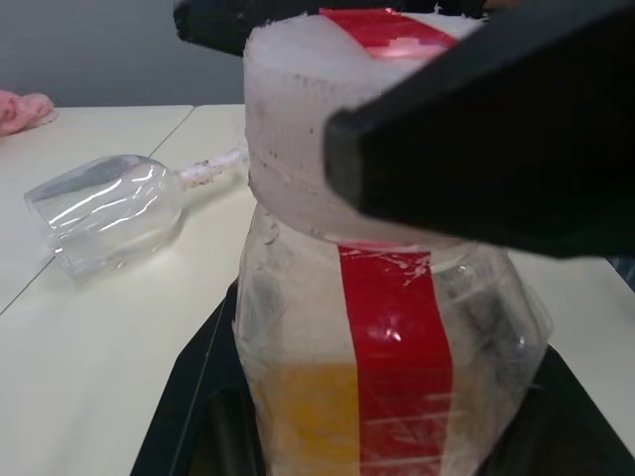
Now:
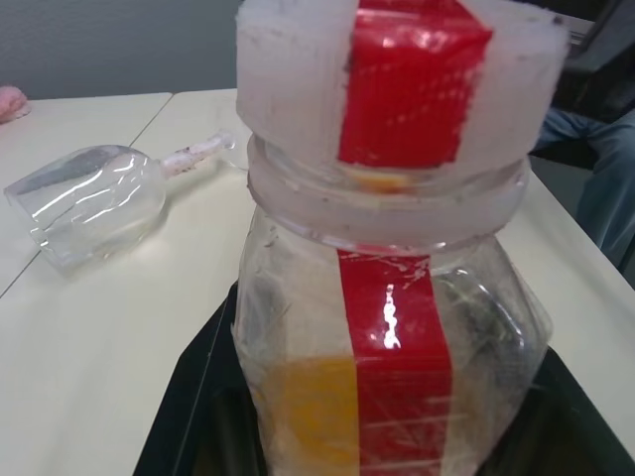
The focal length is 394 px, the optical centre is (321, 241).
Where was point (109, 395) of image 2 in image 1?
[113, 410]
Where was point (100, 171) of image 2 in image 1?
[119, 180]
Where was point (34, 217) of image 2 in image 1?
[50, 224]
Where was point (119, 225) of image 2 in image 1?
[134, 235]
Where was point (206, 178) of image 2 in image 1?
[223, 191]
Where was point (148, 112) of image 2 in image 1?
[169, 123]
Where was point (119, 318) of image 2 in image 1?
[128, 330]
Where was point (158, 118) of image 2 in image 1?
[178, 130]
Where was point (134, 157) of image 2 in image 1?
[153, 167]
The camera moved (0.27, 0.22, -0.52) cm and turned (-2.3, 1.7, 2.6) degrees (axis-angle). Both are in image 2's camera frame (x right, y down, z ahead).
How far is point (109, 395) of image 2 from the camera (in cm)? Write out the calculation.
Match in image 1: (113, 410)
Lens distortion: small
Corrected for the turn = (113, 410) rotated by (2.3, -1.7, -2.6) degrees = (109, 404)
Parallax in y = 404 - 395 = 9 px, too small to triangulate
Estimated depth: about 19.1 cm
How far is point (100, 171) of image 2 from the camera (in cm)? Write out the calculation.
Match in image 1: (119, 180)
Lens distortion: small
Corrected for the turn = (119, 180) rotated by (2.3, -1.7, -2.6) degrees = (100, 172)
Parallax in y = 172 - 171 = 1 px, too small to triangulate
Estimated depth: about 25.4 cm
